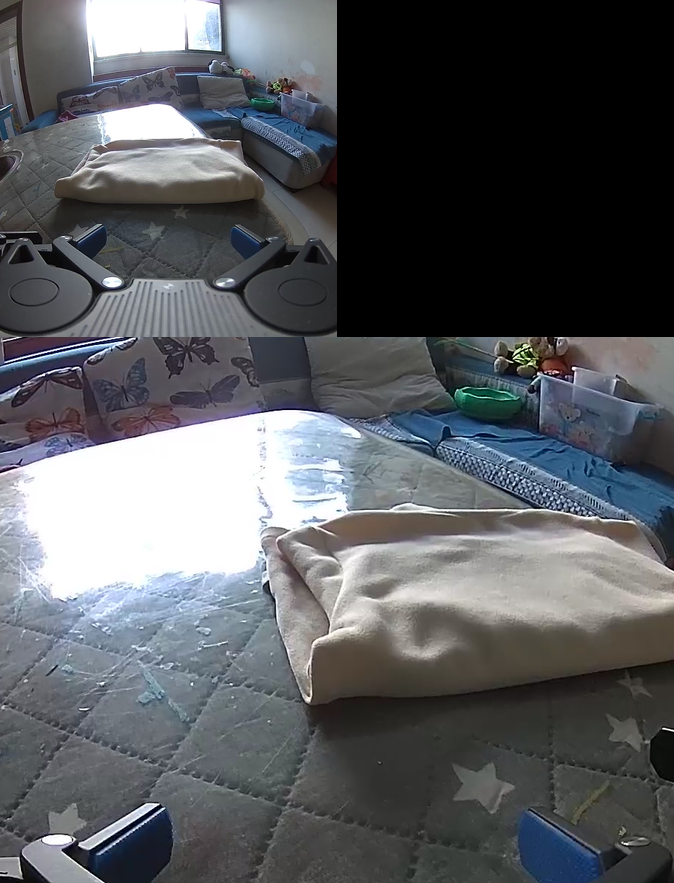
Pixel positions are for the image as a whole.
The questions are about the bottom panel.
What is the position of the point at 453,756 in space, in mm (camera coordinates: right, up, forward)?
(48, -60, 213)

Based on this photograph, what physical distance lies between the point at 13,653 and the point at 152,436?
1.385 feet

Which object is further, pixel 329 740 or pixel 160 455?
pixel 160 455

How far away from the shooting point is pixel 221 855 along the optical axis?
0.558 ft

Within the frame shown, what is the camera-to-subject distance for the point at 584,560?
1.055ft

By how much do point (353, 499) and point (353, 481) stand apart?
0.149 feet

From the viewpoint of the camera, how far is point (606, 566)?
1.037ft

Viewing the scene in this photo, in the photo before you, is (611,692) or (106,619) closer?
(611,692)

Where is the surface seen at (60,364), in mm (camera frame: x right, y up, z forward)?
(-968, 906, 1593)

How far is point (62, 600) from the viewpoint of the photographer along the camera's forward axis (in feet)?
0.992

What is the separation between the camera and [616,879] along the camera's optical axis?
0.073m

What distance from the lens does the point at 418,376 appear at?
86.27 inches

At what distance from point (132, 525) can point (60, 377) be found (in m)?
1.575

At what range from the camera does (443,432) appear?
1782mm

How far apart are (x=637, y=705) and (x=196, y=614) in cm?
23.9

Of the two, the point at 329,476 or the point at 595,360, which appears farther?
the point at 595,360

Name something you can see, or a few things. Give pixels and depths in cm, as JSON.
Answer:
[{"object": "cream garment", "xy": [496, 597], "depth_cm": 28.2}, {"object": "quilted grey table", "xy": [198, 735], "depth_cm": 21.7}]

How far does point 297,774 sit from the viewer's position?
0.202 meters
